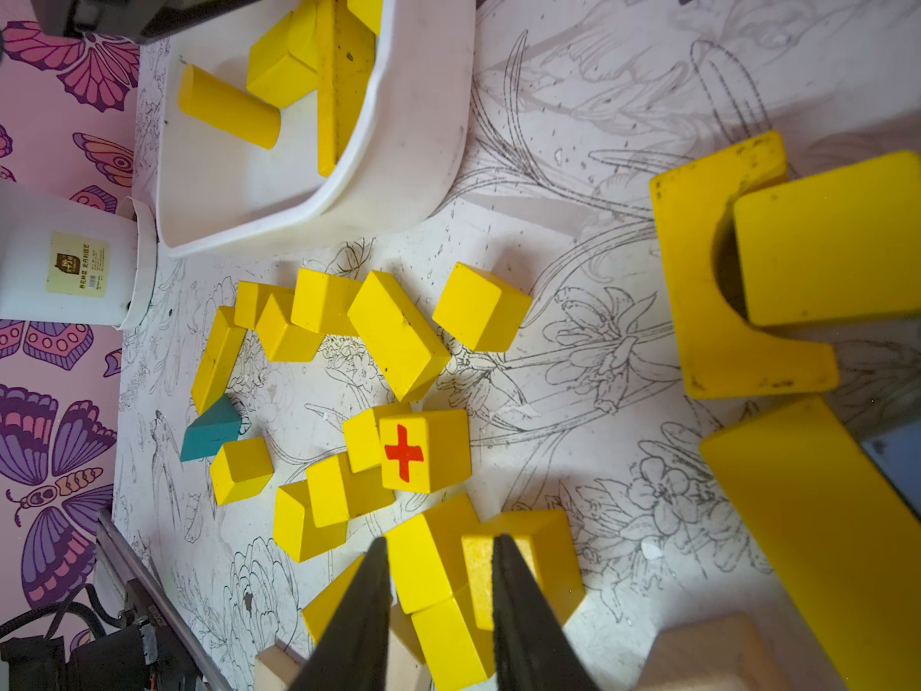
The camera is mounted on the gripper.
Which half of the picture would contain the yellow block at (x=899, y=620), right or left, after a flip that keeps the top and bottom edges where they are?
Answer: Left.
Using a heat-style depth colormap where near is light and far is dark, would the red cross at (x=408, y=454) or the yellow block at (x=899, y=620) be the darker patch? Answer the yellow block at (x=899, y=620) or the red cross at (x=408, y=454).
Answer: The red cross.
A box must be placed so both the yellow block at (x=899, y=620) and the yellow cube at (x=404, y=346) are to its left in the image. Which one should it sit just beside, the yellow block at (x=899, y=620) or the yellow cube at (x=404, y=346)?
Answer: The yellow block.
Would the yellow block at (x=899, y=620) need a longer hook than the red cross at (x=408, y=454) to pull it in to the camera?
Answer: No.
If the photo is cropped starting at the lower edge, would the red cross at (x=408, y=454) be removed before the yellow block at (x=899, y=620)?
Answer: No.
